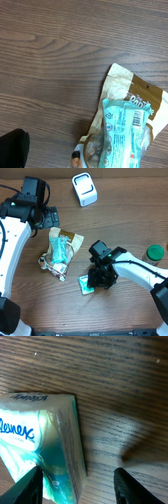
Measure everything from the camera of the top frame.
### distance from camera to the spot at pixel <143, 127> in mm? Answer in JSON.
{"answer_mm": 234}

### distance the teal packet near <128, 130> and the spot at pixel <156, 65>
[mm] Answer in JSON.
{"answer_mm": 140}

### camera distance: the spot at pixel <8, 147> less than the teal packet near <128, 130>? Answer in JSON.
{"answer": true}

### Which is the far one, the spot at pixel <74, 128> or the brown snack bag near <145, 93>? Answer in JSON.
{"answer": "spot at pixel <74, 128>"}

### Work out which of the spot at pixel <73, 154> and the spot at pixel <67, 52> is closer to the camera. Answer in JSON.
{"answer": "spot at pixel <73, 154>"}

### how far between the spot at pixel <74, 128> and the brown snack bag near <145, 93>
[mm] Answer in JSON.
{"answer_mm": 151}

